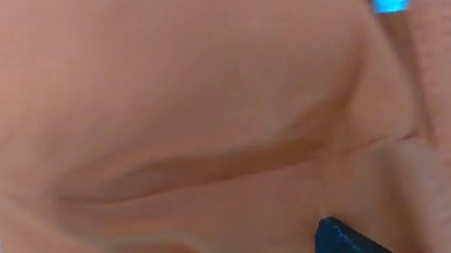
To get the orange cloth at (101, 38) out of the picture by the shortest sideways route, do I slide it right or left? -> left
To approach the orange cloth at (101, 38), should a gripper at the image's centre head left or right in the picture? -> left
